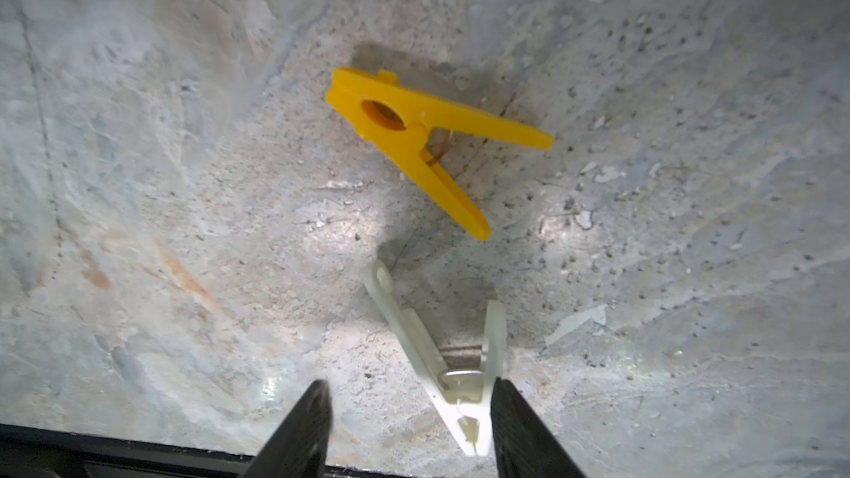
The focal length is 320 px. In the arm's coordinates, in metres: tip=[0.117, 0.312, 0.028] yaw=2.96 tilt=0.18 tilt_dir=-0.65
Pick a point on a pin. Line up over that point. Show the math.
Pin: pixel (395, 115)
Spot straight below the gripper: (414, 352)
Offset right in the picture: about -0.007 m
Offset up in the picture: about 0.075 m
Picture right, in the arm's axes = (cos(yaw), sin(yaw)) = (cos(2.96), sin(2.96)) = (-0.984, 0.181)
Picture up, in the arm's axes = (-sin(yaw), cos(yaw)) = (-0.181, -0.984)
Move = offset right * picture right + offset up * picture up = -0.007 * (-0.984, 0.181) + 0.075 * (-0.181, -0.984) = (-0.007, -0.075) m
Goal = tip + move = (0.117, 0.312) + (-0.007, -0.075) = (0.110, 0.237) m
Distance to move = sqrt((-0.007)^2 + (-0.075)^2) = 0.075 m
Lined up before the move (within 0.02 m)? 0.075 >= 0.02, so no
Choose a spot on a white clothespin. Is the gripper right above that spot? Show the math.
White clothespin: pixel (458, 388)
Spot straight below the gripper: (414, 352)
Offset right in the picture: about 0.016 m
Offset up in the picture: about -0.008 m
Picture right, in the arm's axes = (cos(yaw), sin(yaw)) = (cos(2.96), sin(2.96)) = (-0.984, 0.181)
Picture up, in the arm's axes = (-sin(yaw), cos(yaw)) = (-0.181, -0.984)
Move = offset right * picture right + offset up * picture up = 0.016 * (-0.984, 0.181) + (-0.008) * (-0.181, -0.984) = (-0.014, 0.011) m
Goal = tip + move = (0.117, 0.312) + (-0.014, 0.011) = (0.103, 0.323) m
Distance to move = sqrt((-0.014)^2 + 0.011^2) = 0.018 m
Lined up (within 0.02 m)? 0.018 < 0.02, so yes
